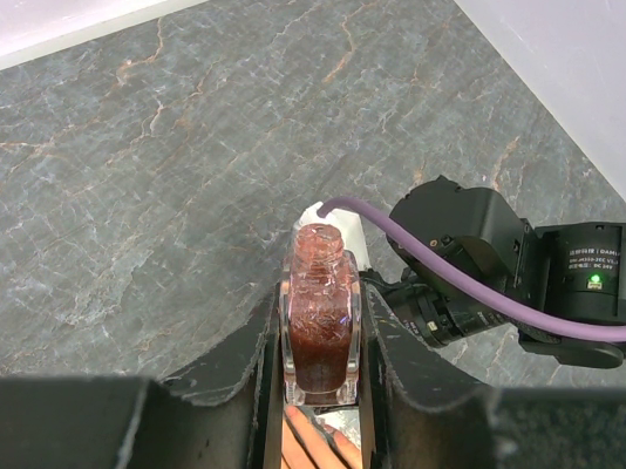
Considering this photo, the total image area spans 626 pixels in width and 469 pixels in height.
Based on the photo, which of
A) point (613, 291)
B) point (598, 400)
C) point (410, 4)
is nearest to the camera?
point (598, 400)

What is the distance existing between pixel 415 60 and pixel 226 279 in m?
0.407

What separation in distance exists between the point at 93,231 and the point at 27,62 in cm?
20.3

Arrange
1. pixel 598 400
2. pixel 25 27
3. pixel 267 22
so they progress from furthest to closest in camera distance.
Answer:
pixel 267 22
pixel 25 27
pixel 598 400

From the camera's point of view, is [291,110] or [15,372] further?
[291,110]

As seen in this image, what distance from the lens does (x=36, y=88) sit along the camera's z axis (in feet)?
1.582

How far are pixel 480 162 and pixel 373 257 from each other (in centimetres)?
21.5

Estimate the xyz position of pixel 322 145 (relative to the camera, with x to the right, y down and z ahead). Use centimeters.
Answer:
(1.2, -10.5, 54.6)

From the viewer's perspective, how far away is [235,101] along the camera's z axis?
53.7 centimetres

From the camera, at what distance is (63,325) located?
41.2 cm

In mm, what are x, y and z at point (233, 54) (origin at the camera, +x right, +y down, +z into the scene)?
(-96, -218, 560)

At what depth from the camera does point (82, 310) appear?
420 mm

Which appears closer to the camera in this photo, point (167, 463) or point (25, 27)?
point (167, 463)

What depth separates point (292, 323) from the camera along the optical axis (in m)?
0.112

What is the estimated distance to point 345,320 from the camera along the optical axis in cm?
11.1

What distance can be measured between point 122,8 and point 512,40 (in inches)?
21.79

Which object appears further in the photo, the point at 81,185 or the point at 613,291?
the point at 81,185

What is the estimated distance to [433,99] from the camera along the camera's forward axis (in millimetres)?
617

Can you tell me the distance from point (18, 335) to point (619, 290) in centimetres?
45.3

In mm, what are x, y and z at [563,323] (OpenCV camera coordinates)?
(127, 45, 226)

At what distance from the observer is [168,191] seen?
479mm

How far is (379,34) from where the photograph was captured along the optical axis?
2.081 ft

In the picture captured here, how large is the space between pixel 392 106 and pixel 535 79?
0.850 ft
